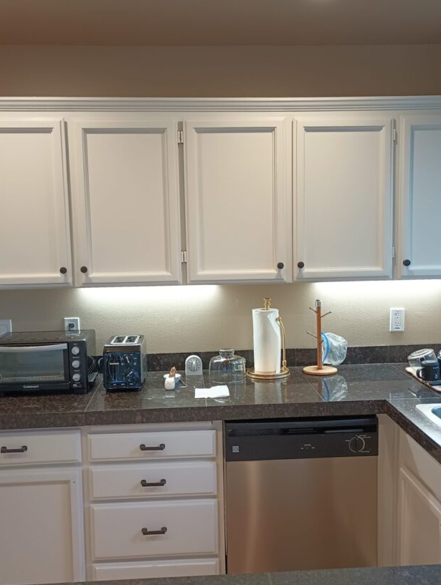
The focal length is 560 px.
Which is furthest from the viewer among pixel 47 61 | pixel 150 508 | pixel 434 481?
pixel 47 61

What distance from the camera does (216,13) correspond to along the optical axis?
2270mm

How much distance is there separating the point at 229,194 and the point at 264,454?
1114mm

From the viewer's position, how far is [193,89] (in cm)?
269

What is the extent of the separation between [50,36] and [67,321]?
1.30 meters

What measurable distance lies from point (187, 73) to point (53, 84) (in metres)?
0.63

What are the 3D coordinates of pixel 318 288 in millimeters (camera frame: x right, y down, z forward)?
(494, -17, 2824)

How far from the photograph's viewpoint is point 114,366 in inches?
94.6

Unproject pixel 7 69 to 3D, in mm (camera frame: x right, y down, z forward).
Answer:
(-991, -1037, 2630)

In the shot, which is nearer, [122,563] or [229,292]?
[122,563]

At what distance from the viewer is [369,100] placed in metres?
2.47

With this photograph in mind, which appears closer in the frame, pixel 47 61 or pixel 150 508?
pixel 150 508

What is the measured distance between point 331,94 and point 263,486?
184 cm

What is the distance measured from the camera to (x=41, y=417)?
84.9 inches

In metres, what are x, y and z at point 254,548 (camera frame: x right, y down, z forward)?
(0.14, 1.02, 2.21)

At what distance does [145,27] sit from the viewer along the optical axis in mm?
2412

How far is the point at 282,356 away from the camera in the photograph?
277 centimetres

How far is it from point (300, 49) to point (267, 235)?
0.95 metres

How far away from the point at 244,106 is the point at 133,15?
0.57m

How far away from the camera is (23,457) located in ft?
7.11

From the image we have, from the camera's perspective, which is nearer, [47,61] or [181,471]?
[181,471]

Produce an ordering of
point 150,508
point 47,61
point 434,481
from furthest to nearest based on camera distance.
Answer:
point 47,61 > point 150,508 > point 434,481

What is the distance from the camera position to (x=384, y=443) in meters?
2.22
